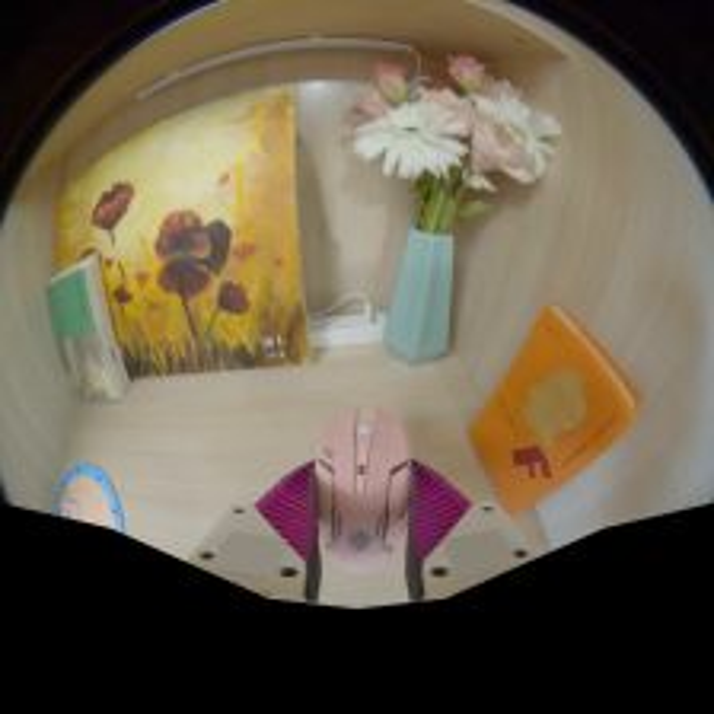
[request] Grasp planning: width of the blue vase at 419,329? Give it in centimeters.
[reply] Something like 7.4 cm.
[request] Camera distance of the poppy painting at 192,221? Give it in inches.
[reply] 10.8 in or so.
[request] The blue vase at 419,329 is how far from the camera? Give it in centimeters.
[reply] It's roughly 34.9 cm from the lens.
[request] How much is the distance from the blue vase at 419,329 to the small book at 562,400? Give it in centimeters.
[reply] 20.2 cm or so.
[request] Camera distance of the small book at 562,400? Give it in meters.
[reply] About 0.185 m.
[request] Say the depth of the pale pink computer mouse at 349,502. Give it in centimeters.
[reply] The camera is 12.6 cm from the pale pink computer mouse at 349,502.
